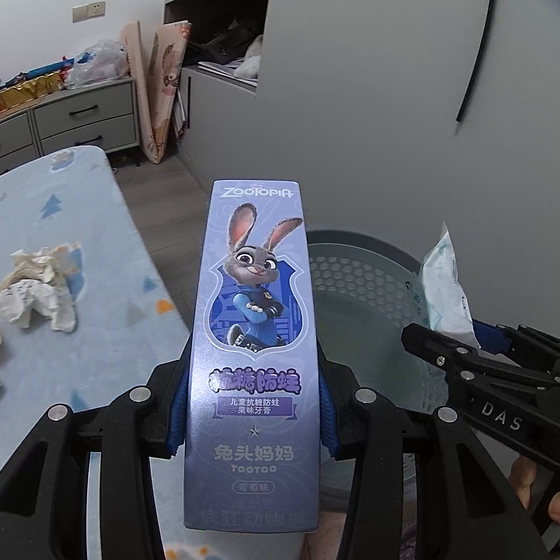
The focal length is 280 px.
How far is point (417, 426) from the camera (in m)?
0.066
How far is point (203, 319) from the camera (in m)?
0.097
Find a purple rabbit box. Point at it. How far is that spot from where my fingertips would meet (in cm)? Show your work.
Where the fingertips would meet: at (251, 351), depth ≈ 13.1 cm
Purple rabbit box: at (251, 449), depth ≈ 7.5 cm
Ahead = object depth − fingertip depth = 7.5 − 13.1 = -5.6 cm
Right of the fingertips ≈ 0.0 cm
Down from the fingertips ≈ 1.8 cm
Total distance = √(ahead² + right² + down²) = √((-5.6)² + 0.0² + 1.8²) = 5.9 cm
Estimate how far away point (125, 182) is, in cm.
113.9
